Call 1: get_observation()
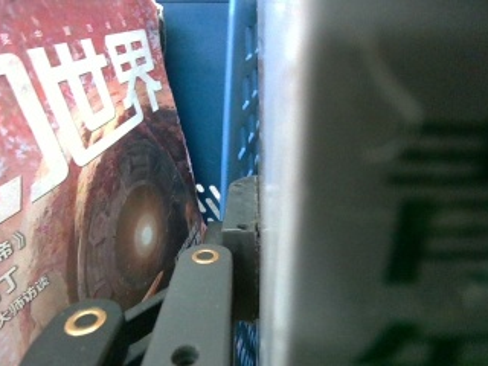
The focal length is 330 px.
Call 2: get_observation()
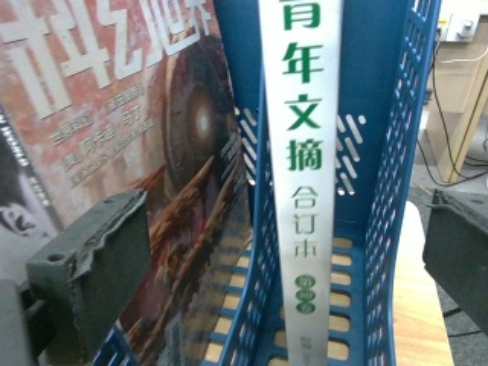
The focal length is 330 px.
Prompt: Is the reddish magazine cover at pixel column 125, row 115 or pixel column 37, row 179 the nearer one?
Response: Pixel column 37, row 179.

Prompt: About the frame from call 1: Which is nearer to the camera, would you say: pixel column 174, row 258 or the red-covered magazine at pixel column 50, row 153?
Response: The red-covered magazine at pixel column 50, row 153.

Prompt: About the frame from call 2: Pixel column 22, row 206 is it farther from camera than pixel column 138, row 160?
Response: Yes.

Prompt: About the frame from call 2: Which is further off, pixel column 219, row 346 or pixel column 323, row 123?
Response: Pixel column 219, row 346.

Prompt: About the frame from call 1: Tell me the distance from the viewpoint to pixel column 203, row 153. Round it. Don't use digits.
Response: Twenty-three centimetres.

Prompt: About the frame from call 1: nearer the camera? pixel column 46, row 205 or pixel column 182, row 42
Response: Pixel column 46, row 205.

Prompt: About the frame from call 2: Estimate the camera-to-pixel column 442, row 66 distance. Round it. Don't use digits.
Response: One hundred seventeen centimetres.

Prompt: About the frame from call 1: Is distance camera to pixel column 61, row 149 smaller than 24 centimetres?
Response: Yes.

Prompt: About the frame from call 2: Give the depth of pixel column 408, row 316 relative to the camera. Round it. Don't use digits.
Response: Twenty-seven centimetres.

